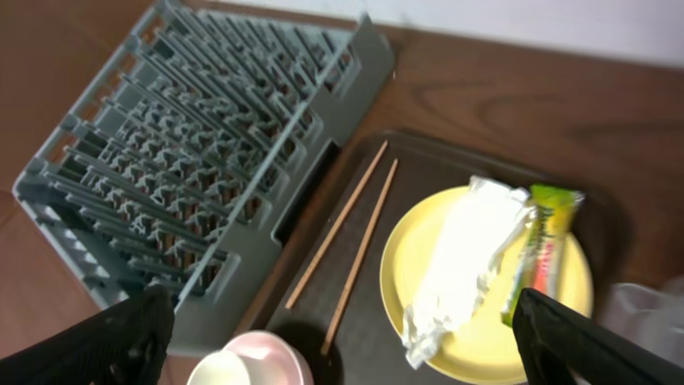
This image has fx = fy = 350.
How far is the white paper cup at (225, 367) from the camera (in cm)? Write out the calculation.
Actual span ≈ 8.1 cm
Edge pixels: (195, 367), (280, 367)
Span in pixels = 280 − 195 = 85 px
Depth = focal length × actual span / span in pixels = 350 × 8.1 / 85 = 33.4 cm
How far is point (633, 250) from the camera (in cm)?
30.8
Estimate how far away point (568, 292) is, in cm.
29.9
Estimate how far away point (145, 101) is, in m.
0.70
